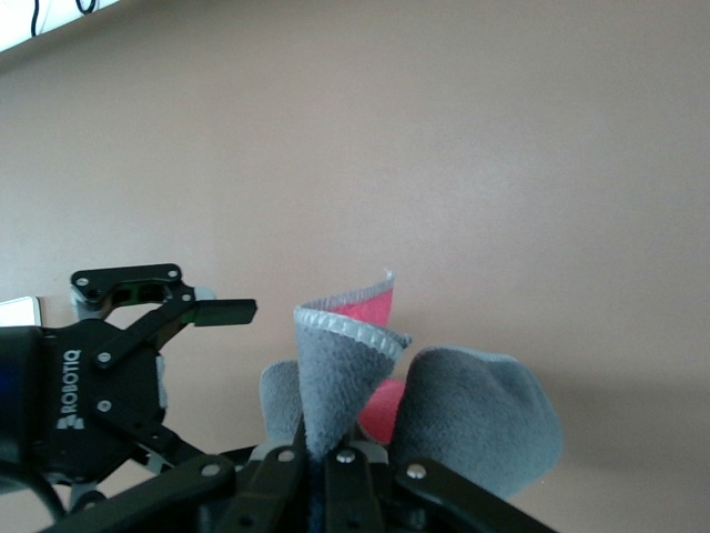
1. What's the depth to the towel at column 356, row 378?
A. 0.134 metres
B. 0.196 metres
A
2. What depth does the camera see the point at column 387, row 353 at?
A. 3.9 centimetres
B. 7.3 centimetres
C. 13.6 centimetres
C
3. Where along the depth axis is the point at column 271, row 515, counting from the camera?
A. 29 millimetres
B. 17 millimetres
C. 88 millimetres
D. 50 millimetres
C
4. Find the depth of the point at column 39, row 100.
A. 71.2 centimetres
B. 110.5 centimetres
A
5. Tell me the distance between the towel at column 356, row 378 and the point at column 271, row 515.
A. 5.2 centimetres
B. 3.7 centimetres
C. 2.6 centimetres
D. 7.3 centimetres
A
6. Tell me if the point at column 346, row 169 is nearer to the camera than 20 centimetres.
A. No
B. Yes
A
